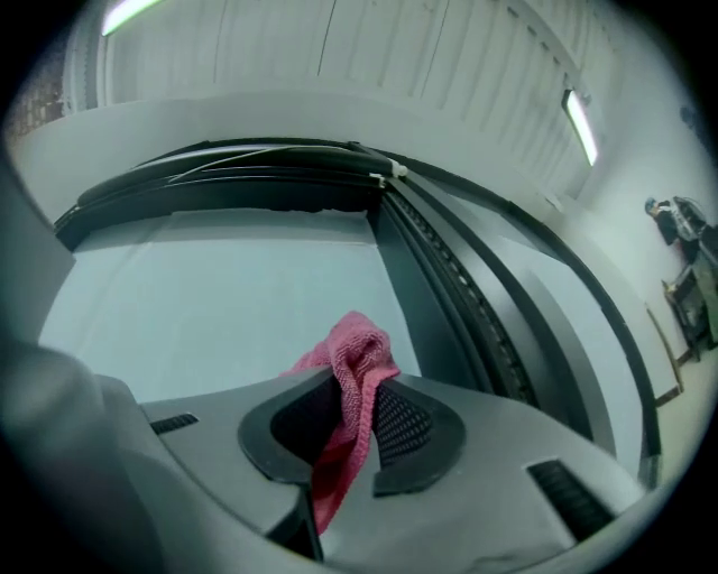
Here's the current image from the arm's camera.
### What depth would a depth sensor at the camera report for point 361,412? Report lengths in centimetres.
8.9 centimetres or so.

### Depth comparison between point 355,175 and point 257,390: which is farther?
Point 355,175, by depth.

### Pick the nearer of point 329,192 and point 425,376.
Closer: point 425,376

